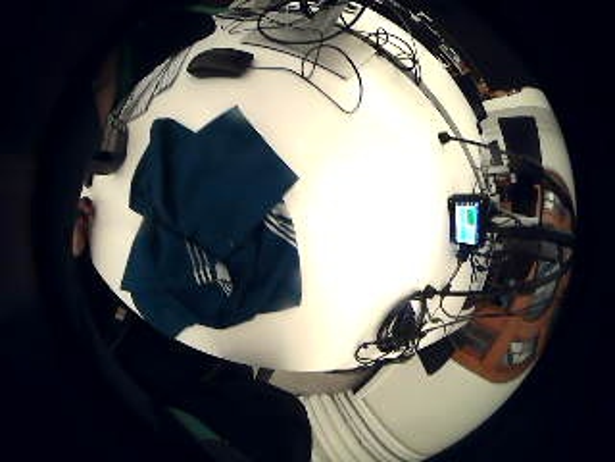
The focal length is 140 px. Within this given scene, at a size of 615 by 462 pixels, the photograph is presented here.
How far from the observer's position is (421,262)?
0.27 m

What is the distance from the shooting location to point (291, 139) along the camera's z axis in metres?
0.17

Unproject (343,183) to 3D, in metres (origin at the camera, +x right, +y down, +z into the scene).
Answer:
(0.043, -0.053, 0.195)

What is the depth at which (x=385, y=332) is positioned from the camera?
22.8cm

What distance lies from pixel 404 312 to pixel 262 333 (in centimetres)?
26.9

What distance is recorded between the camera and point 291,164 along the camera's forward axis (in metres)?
0.17

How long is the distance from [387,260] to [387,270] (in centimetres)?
2.0

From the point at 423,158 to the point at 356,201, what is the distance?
8.33 inches

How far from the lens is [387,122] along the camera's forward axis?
213 mm

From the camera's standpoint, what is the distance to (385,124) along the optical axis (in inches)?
8.34

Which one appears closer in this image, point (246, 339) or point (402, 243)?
point (246, 339)

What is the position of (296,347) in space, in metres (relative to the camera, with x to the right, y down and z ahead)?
(-0.026, 0.211, 0.195)

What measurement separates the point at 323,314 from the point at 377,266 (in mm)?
120

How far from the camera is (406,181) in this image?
0.23 metres

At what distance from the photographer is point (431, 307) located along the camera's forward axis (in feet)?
1.04

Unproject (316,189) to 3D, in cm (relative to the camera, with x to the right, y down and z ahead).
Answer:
(0.5, -4.2, 18.4)

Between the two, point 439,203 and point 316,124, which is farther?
point 439,203

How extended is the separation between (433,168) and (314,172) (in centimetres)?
29.3

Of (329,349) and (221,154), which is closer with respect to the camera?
(221,154)

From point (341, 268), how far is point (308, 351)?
0.17 metres

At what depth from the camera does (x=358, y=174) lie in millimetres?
201
